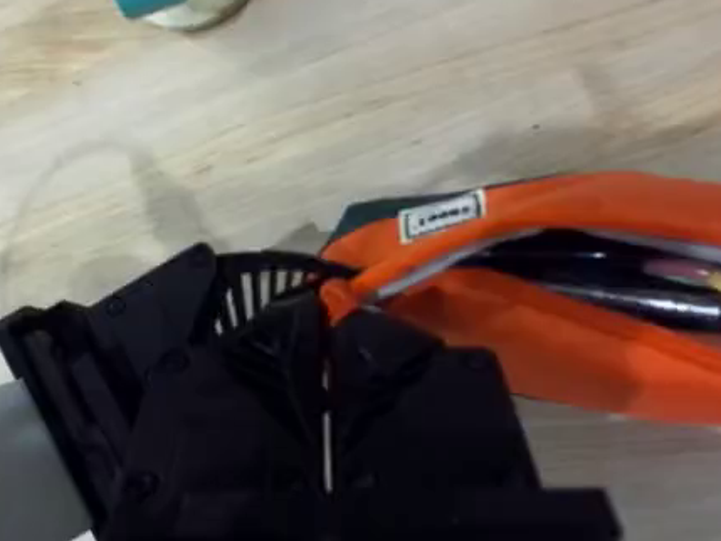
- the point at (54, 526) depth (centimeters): 18.3
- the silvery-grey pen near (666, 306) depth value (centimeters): 24.0
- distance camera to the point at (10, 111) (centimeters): 37.8
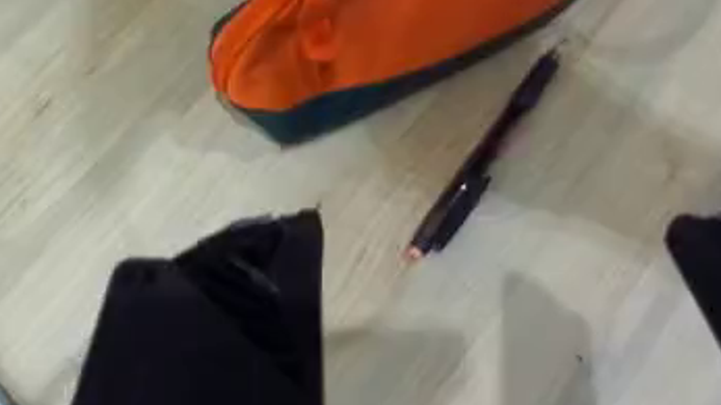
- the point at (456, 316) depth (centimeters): 37.0
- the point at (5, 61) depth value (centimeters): 37.7
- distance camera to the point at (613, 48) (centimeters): 41.8
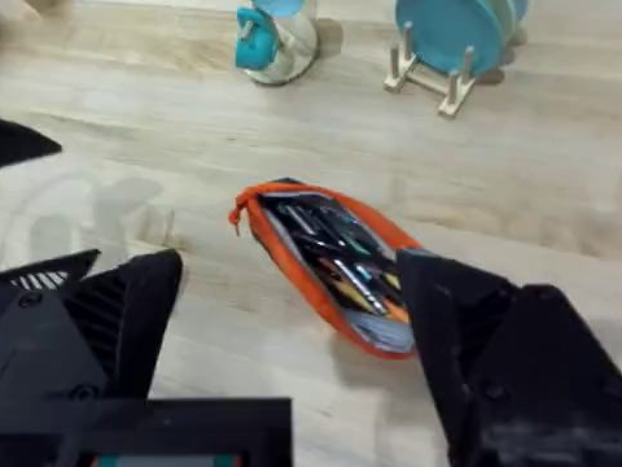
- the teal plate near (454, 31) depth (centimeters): 46.2
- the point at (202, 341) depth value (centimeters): 52.2
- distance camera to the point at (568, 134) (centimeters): 48.6
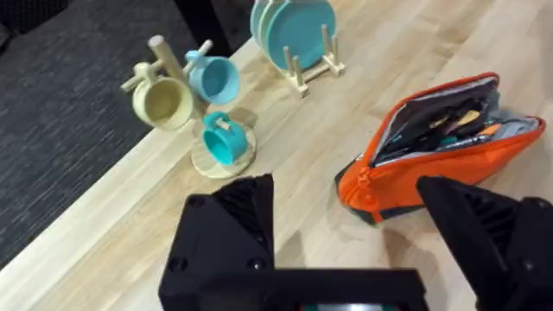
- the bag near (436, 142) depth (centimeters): 37.8
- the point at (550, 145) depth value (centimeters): 38.8
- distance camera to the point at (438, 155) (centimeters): 31.4
